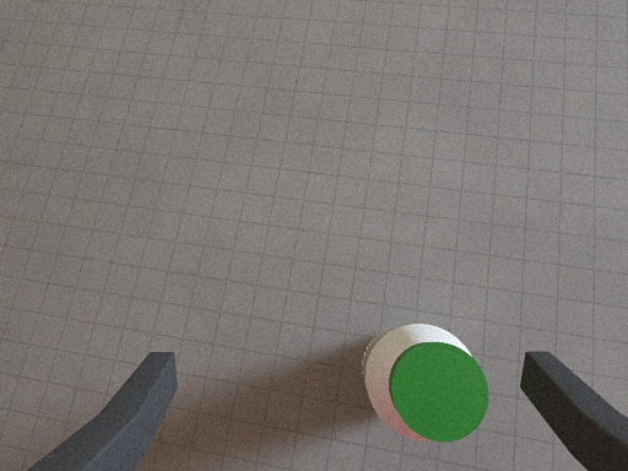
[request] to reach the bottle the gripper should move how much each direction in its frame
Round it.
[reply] Right by 3 cm, then down by 2 cm, then forward by 2 cm.
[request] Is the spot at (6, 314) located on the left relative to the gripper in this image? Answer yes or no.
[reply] Yes.
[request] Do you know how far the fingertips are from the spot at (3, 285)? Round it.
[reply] 28 cm.
